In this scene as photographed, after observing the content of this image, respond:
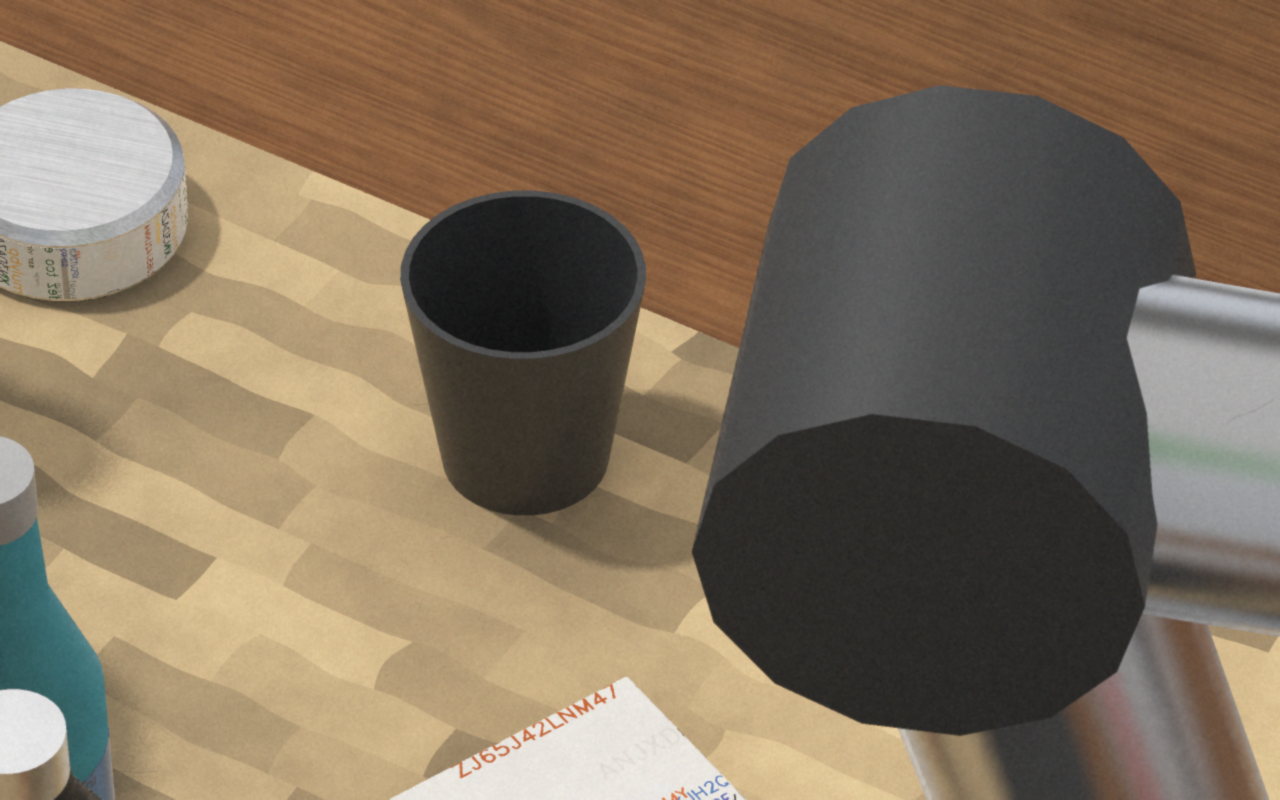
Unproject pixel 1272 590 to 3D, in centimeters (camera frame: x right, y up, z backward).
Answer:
(15.4, -4.6, -140.1)

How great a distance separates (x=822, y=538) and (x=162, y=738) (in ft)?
1.969

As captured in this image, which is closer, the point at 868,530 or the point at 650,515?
the point at 868,530

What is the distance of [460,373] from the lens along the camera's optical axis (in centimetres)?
195.1

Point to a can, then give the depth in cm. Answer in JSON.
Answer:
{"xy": [86, 194], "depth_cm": 207.2}

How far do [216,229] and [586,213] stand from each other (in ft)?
0.599

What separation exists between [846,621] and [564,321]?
640 mm

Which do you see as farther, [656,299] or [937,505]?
[656,299]

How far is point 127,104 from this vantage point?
6.911 ft

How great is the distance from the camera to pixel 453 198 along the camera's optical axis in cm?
317.3

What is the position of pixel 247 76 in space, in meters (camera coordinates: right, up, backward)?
(-0.222, 0.183, -3.245)

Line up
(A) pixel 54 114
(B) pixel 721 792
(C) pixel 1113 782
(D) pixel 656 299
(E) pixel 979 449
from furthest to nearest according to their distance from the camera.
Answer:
(D) pixel 656 299 > (A) pixel 54 114 > (B) pixel 721 792 > (C) pixel 1113 782 > (E) pixel 979 449

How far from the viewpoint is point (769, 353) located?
1384 millimetres

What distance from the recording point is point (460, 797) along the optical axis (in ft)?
6.180

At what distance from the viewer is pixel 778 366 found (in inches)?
54.12

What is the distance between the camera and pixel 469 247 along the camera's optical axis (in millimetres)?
1999

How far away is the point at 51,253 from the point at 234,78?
1.191 m

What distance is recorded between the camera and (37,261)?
6.772 feet
